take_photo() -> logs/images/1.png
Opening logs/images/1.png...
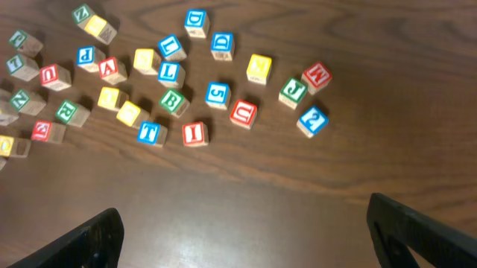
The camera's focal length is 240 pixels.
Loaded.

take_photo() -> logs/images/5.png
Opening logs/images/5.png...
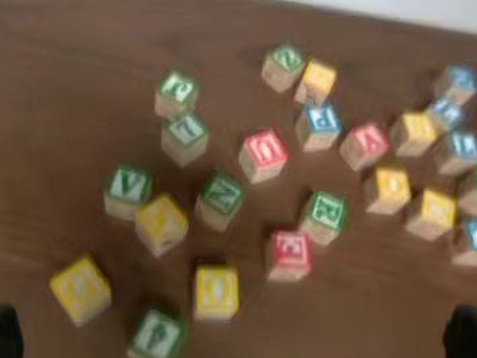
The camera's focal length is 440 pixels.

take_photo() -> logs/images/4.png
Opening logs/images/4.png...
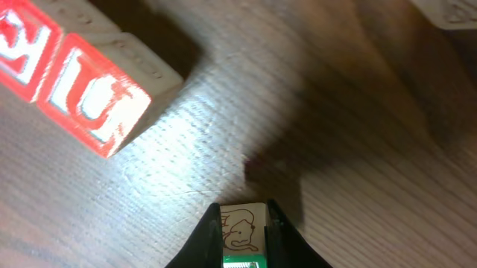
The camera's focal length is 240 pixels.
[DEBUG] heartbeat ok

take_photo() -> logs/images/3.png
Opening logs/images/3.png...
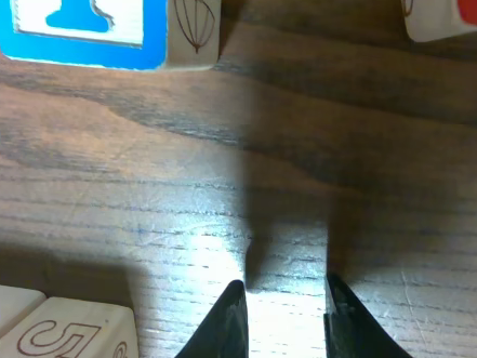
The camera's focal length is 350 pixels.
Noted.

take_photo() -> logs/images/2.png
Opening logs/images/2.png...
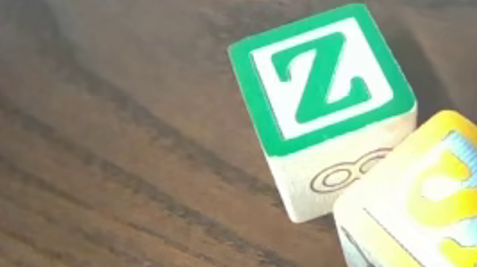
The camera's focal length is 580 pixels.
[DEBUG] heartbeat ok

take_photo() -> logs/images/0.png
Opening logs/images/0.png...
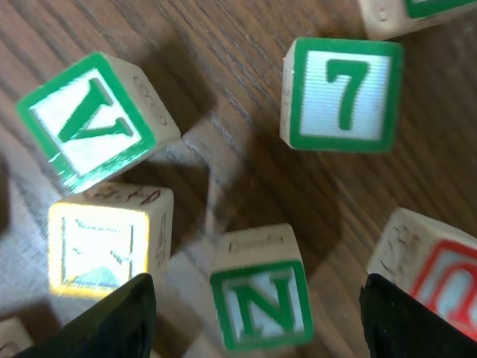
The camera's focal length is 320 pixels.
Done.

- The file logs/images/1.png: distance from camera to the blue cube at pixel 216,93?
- 349 millimeters
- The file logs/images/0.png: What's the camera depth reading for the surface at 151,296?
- 96 millimeters
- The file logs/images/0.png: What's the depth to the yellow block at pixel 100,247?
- 99 millimeters
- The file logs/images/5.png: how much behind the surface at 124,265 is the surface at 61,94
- 62 millimeters
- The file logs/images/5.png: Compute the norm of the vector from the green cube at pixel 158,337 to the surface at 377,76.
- 371 millimeters
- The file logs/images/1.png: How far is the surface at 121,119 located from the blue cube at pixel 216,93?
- 149 millimeters
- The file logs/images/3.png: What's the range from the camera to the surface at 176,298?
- 110 millimeters
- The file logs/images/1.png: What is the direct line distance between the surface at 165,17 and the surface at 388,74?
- 370 millimeters
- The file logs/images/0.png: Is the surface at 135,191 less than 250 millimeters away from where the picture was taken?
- yes
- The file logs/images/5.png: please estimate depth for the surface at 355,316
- 362 millimeters
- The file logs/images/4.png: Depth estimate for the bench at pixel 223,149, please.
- 109 millimeters
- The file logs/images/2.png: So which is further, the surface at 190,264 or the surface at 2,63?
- the surface at 2,63
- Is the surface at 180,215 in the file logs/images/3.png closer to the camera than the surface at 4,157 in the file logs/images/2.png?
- yes
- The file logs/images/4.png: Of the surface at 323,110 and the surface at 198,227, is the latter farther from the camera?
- no
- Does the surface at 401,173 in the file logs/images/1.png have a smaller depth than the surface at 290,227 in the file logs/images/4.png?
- no
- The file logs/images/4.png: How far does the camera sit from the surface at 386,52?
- 85 millimeters
